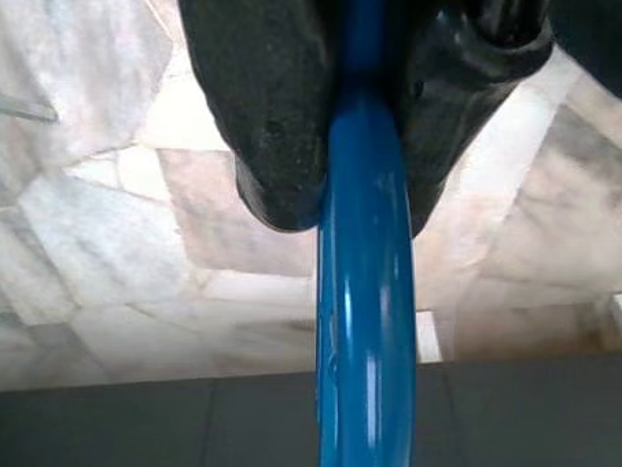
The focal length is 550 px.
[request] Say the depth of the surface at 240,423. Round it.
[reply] The surface at 240,423 is at a depth of 86 centimetres.
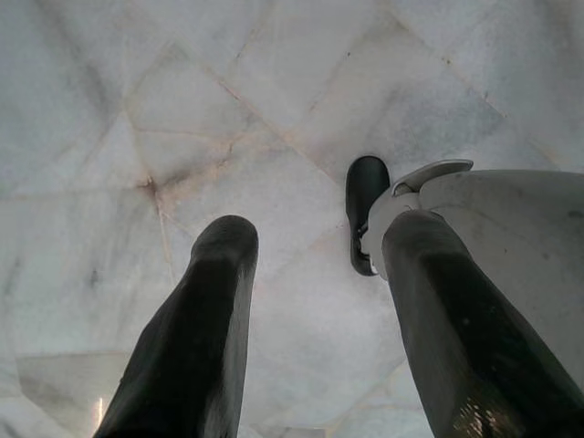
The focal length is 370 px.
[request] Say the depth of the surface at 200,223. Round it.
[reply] The surface at 200,223 is at a depth of 63 centimetres.
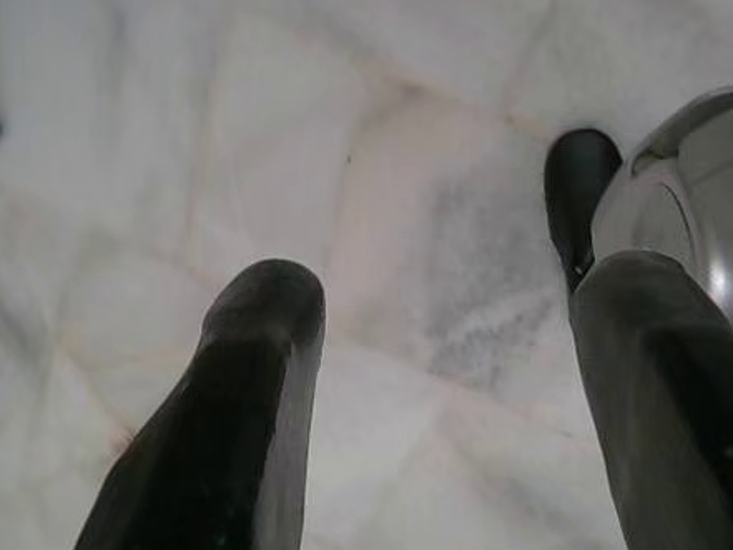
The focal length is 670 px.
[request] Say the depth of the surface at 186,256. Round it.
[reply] The surface at 186,256 is at a depth of 65 centimetres.
